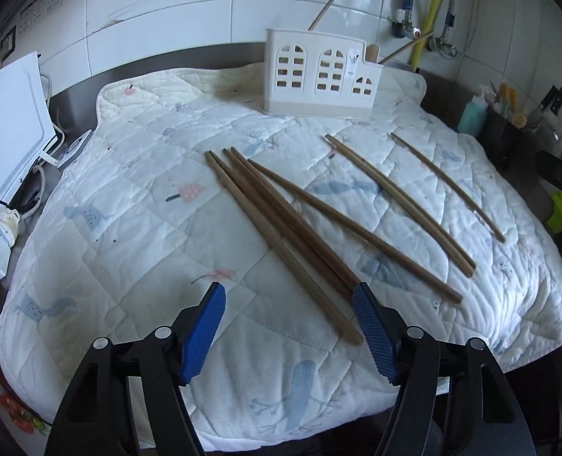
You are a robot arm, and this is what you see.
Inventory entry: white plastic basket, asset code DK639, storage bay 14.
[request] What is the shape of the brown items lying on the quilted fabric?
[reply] They are long, thin and straight, like sticks.
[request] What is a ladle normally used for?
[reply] Serving soup or other liquids
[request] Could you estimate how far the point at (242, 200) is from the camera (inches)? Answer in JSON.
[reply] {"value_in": 7.7}
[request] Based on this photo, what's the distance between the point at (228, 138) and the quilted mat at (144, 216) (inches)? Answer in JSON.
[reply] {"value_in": 5.9}
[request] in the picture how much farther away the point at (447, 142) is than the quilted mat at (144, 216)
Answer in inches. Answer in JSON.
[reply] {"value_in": 6.2}
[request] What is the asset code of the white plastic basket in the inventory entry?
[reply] DK639
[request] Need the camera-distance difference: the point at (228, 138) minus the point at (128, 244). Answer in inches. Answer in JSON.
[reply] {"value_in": 4.5}
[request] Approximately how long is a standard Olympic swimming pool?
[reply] A standard Olympic swimming pool is 50 metres long.
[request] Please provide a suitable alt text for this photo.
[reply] Several brown sticks lie on a pale quilted cloth in front of a white perforated basket, with two blue-tipped gripper fingers in the foreground.
